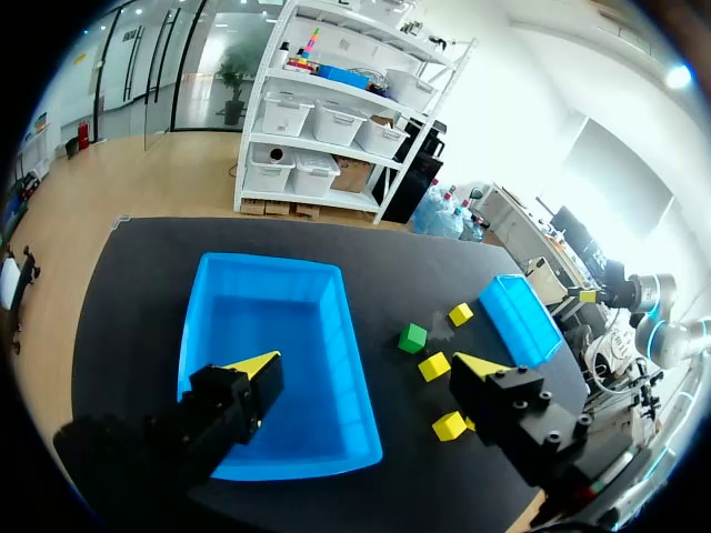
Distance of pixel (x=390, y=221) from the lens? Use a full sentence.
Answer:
In this image, the depth of pixel (x=390, y=221) is roughly 6.6 ft.
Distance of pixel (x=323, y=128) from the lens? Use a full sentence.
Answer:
In this image, the depth of pixel (x=323, y=128) is roughly 3.9 ft.
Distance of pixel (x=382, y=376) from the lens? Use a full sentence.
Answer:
In this image, the depth of pixel (x=382, y=376) is roughly 0.9 ft.
